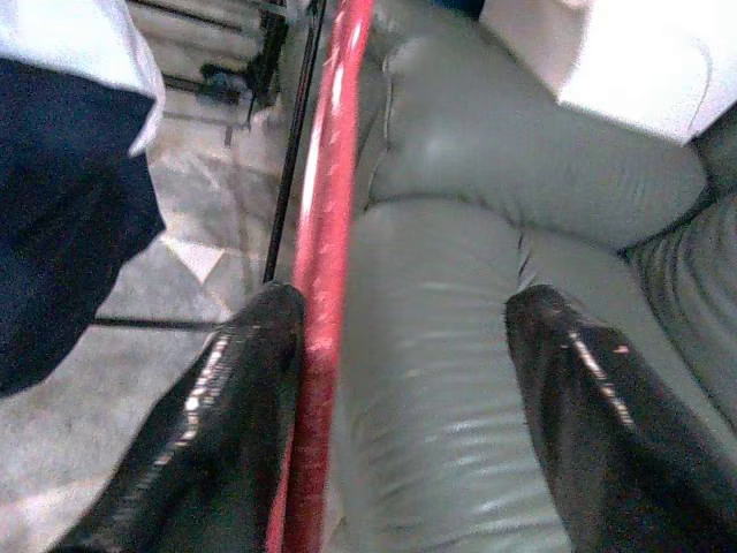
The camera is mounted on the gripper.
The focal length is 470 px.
From the camera's point of view, is point (696, 345) more than 200 centimetres away? (Y/N)
=> N
distance from camera to point (513, 111) (centimetres)?
=> Point (513, 111) appears at a camera distance of 63.1 centimetres.
which one closer to camera, point (245, 163) or point (699, 286)?
=> Of point (699, 286) and point (245, 163), the one nearer the lens is point (699, 286).
How far from the camera would you say point (291, 442) is (centimetres)?
=> The camera is separated from point (291, 442) by 8.5 centimetres.
